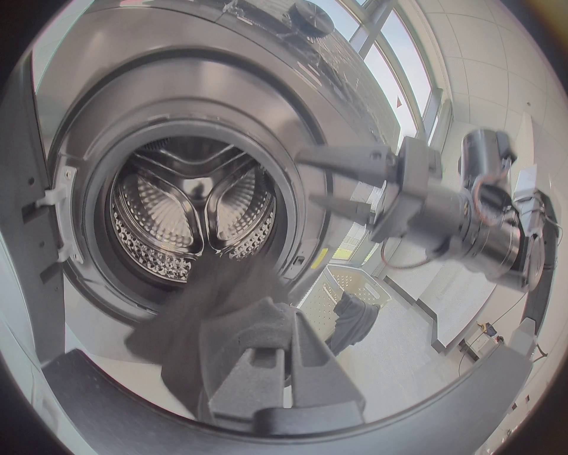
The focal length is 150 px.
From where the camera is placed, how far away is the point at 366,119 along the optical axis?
19.5cm

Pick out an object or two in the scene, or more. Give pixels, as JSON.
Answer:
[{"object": "cloth", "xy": [201, 296]}]

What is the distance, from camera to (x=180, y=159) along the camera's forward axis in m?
0.345

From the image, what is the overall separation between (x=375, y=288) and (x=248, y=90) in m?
0.944

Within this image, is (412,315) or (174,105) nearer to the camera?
(174,105)

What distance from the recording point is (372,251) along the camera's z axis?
1857 mm

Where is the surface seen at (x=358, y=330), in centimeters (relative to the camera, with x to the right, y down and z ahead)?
(26.7, 37.4, 45.9)

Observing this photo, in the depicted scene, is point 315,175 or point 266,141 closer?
point 266,141

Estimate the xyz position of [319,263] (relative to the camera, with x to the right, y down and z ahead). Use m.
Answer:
(0.078, 0.081, 0.336)

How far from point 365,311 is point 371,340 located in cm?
62.5

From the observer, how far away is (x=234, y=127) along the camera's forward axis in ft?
0.469

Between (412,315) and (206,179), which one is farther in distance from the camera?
(412,315)

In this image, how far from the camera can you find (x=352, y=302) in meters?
0.471

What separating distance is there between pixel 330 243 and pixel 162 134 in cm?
32.9

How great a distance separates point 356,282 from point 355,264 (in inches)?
45.90

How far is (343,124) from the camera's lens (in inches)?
7.44

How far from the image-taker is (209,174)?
394mm

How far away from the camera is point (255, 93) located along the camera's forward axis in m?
0.132
